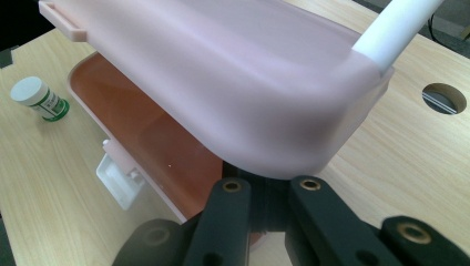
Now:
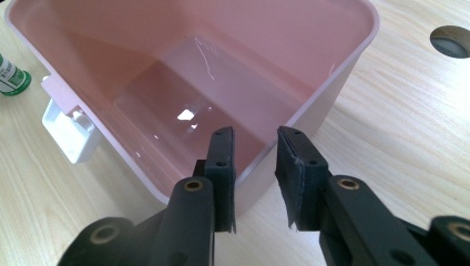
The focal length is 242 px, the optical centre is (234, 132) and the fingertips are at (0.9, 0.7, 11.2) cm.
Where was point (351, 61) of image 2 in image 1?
[347, 136]
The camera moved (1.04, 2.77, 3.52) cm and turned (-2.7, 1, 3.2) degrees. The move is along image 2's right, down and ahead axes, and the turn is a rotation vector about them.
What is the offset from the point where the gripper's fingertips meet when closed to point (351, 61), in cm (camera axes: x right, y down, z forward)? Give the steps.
Same point in image 1: (347, 136)
Lens distortion: small
Corrected for the turn = (347, 136) rotated by (2.7, -1, -3.2) degrees = (342, 118)
Parallax in y = 118 - 61 = 57 px
Pixels from centre = 118 - 132 = -14 px
Depth = (focal length * move down - pixels from centre * move ahead) / parallax = (242 * 2.77 - (-14) * 3.52) / 57 = (670.34 - (-49.28)) / 57 = 719.62 / 57 = 12.6 cm
Right of the camera = (x - centre x) * depth / focal length = (351 - 234) * 12.6 / 242 = 6.1 cm
Down from the camera = (y - centre y) * depth / focal length = (61 - 132) * 12.6 / 242 = -3.7 cm
From the fingertips = (right, down, depth) - fingertips = (6.1, -3.7, 12.6) - (0.9, 0.7, 11.2) = (5.2, -4.4, 1.4) cm
Is that point where the fingertips would close? no
